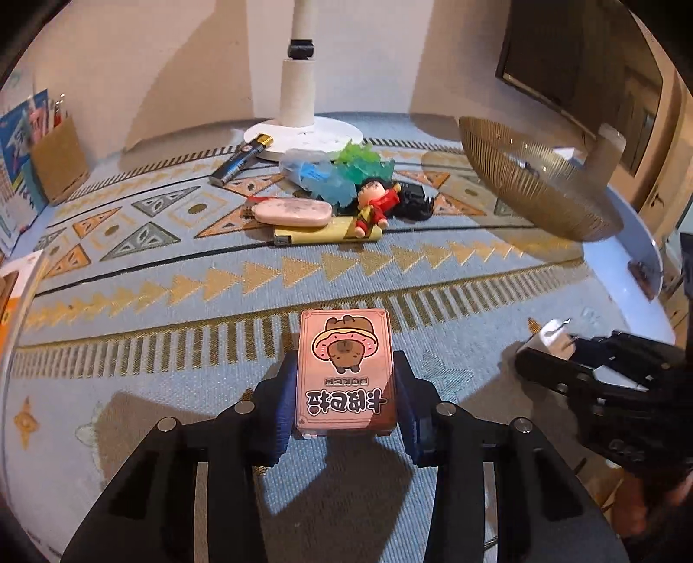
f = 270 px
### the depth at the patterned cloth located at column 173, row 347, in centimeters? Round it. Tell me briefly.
Somewhere near 13 centimetres.

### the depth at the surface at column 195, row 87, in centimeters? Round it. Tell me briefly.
Somewhere near 27 centimetres.

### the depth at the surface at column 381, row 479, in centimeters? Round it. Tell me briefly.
Somewhere near 10 centimetres.

